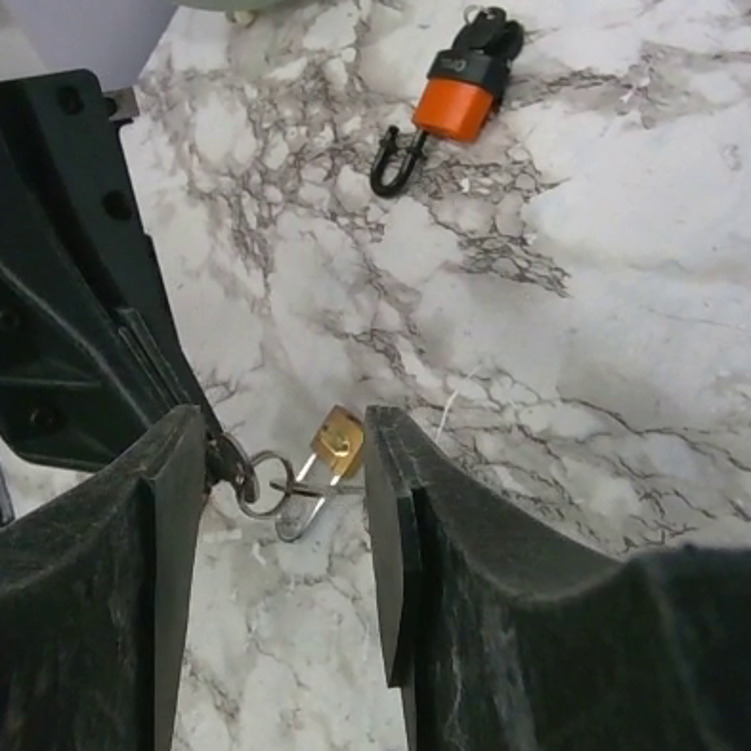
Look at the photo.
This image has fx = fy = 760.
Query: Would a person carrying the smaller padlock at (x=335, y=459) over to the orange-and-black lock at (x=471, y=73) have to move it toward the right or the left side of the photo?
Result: right
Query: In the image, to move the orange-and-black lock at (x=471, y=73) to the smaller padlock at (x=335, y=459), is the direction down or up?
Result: down
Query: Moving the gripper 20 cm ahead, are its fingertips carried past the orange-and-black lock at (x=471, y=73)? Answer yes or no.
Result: no
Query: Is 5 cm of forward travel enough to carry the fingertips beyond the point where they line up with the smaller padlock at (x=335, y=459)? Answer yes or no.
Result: no
